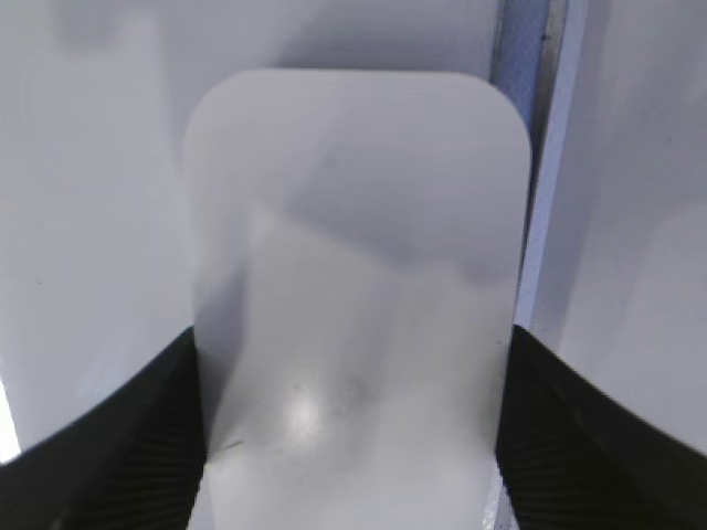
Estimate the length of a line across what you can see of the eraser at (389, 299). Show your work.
Real size ≈ 6.1 cm
Edges: (197, 299), (514, 299)
Apparent size = 514 − 197 = 317 px
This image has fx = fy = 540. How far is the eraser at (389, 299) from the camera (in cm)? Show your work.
Depth = focal length × real size / apparent size = 540 × 6.1 / 317 = 10.4 cm
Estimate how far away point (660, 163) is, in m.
0.131
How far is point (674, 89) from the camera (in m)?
0.123
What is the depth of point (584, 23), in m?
0.116
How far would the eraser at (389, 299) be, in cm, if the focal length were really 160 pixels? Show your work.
Depth = focal length × real size / apparent size = 160 × 6.1 / 317 = 3.1 cm
